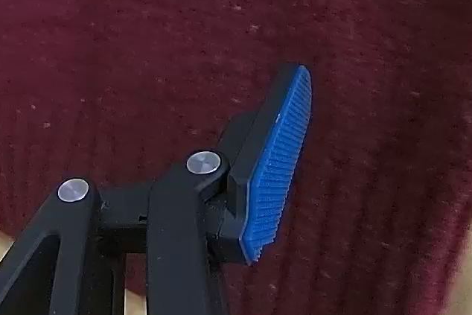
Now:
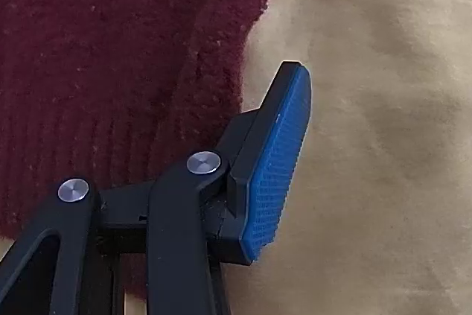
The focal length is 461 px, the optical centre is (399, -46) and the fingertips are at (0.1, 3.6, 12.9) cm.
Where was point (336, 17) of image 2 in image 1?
out of view
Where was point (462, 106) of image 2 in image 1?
out of view
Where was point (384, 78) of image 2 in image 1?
out of view
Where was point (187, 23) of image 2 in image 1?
[416, 71]
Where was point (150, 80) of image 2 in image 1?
[366, 130]
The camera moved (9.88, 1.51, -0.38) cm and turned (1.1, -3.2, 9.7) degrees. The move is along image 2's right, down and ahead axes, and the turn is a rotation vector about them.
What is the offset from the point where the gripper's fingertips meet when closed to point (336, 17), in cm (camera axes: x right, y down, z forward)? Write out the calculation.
Same point in image 1: out of view, so can't triangulate
Estimated depth ~ 16.1 cm
Right of the camera = (x - centre x) * depth / focal length = (336 - 399) * 16.1 / 461 = -2.2 cm
Down from the camera = (y - centre y) * depth / focal length = (17 - (-46)) * 16.1 / 461 = 2.2 cm
Offset = (right, down, depth) - fingertips = (-2.2, 2.2, 16.1) - (0.1, 3.6, 12.9) = (-2.3, -1.4, 3.2) cm
If I closed now, would that point be between the fingertips? no
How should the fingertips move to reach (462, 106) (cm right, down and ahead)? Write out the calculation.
Same point in image 1: out of view, so can't triangulate
Estimated depth ~ 13.7 cm
Right of the camera ~ 2.0 cm
Down from the camera ~ 4.7 cm
Offset = (right, down, depth) - fingertips = (2.0, 4.7, 13.7) - (0.1, 3.6, 12.9) = (1.9, 1.1, 0.8) cm
If I closed now, would that point be between the fingertips? maybe
